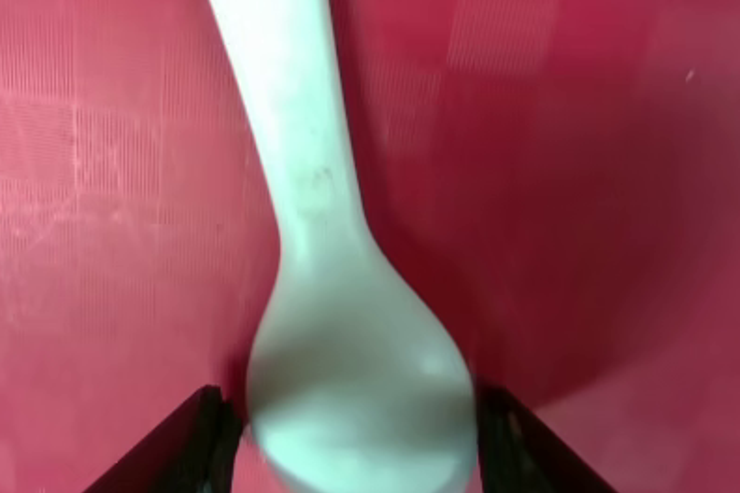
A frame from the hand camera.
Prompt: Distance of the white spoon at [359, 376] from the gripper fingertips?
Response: 0.9 cm

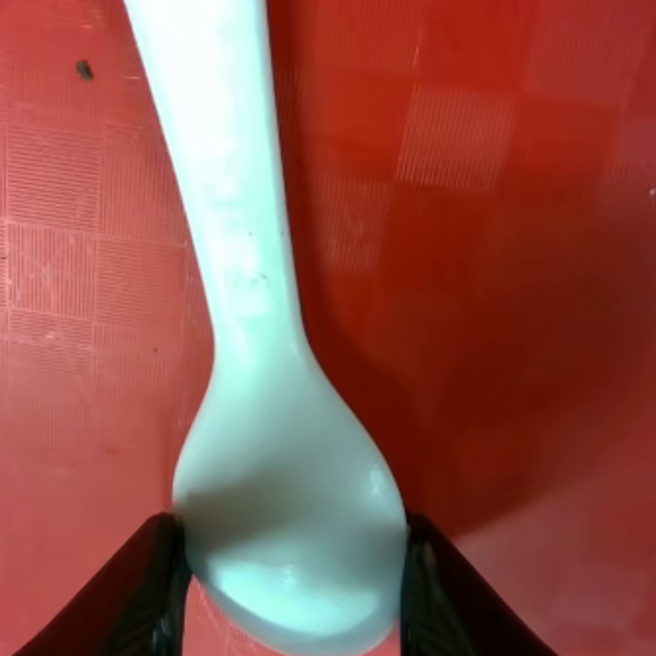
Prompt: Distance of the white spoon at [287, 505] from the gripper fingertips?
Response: 1.1 cm

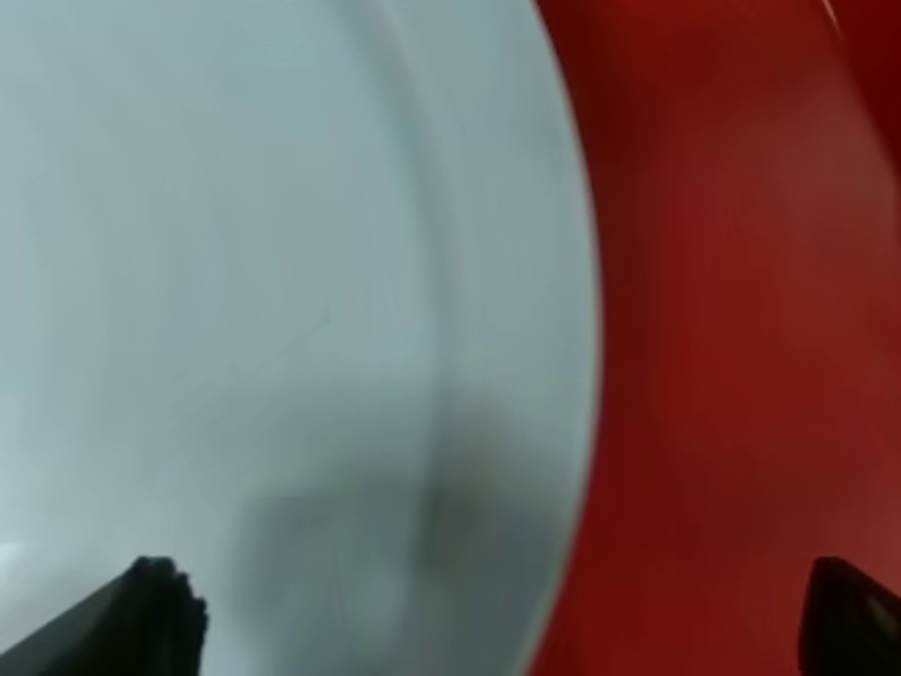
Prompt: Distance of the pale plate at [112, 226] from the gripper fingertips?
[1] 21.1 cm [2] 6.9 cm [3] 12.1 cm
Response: [2]

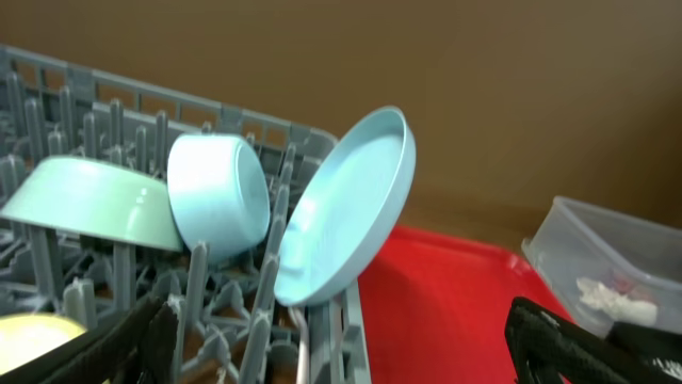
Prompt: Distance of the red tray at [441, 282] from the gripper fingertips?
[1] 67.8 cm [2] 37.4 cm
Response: [2]

